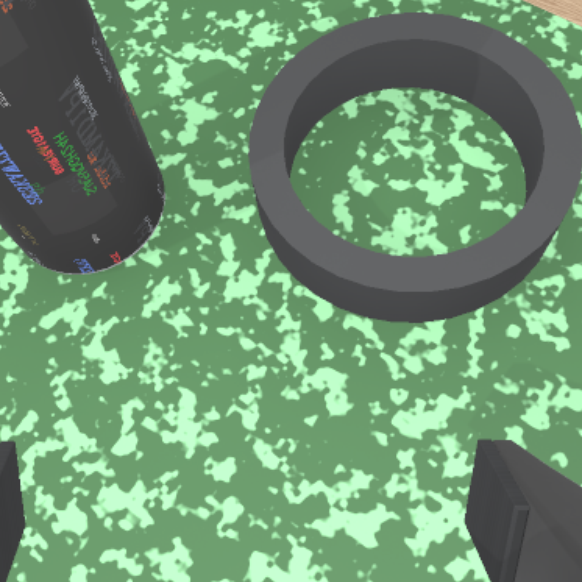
1. Checking: how far is the point at (33, 486) from my camera right now (metres)?
0.219 m
2. Along the viewing direction, how far away is the point at (461, 486) (metres)?
0.212 m
3. Need depth of the point at (428, 351) from the camera. Use metres.
0.227 m
